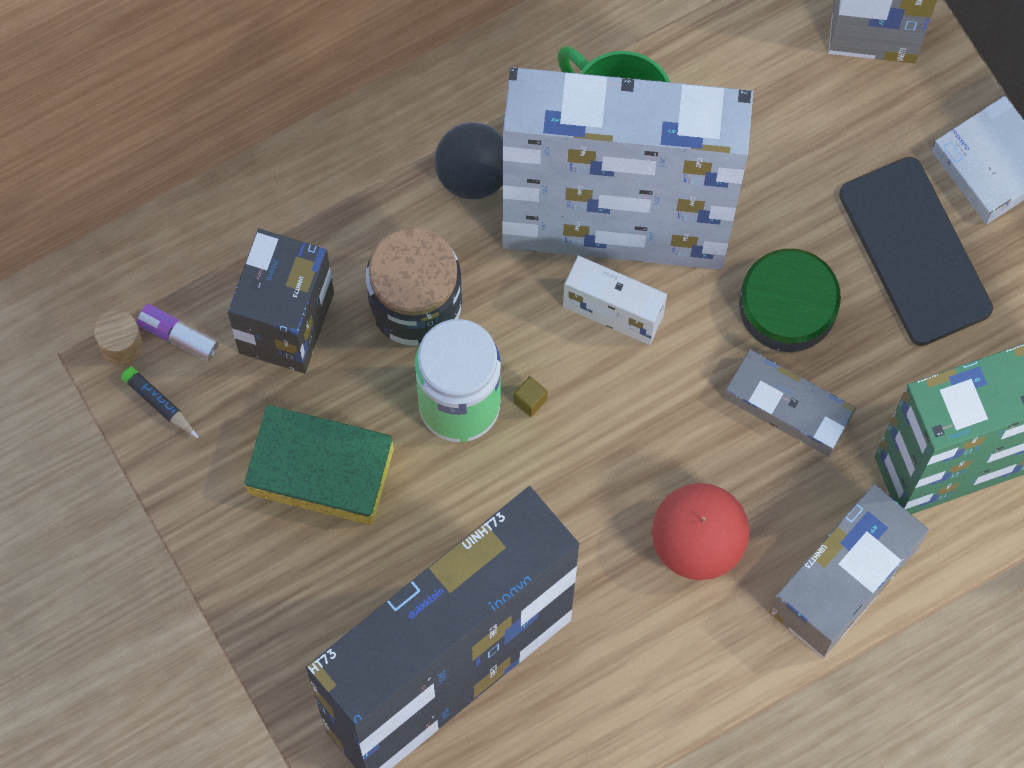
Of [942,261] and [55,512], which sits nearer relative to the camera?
[942,261]

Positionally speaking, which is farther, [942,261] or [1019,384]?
[942,261]

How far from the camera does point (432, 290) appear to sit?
264.4cm

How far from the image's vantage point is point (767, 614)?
2668mm

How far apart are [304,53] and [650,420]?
0.885m

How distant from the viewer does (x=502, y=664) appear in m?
2.599

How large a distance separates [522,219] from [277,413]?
10.36 inches

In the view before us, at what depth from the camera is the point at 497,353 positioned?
8.517 feet

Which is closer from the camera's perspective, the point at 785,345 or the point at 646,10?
the point at 785,345

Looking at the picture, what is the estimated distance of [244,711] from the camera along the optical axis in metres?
3.419

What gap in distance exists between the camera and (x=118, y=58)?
3181mm

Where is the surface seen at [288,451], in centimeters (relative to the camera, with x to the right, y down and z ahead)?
(-18.8, 5.7, 266.7)

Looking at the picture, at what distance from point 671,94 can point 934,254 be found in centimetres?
37.5

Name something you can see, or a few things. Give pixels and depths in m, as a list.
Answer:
- box (848,571): 2.605 m
- cylinder (118,337): 2.687 m

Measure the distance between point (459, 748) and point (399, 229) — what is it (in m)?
0.457

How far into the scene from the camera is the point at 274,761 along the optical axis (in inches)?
134.04

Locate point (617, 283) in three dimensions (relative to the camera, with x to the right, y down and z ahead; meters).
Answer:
(0.089, -0.085, 2.676)

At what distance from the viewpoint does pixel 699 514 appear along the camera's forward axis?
8.579 feet
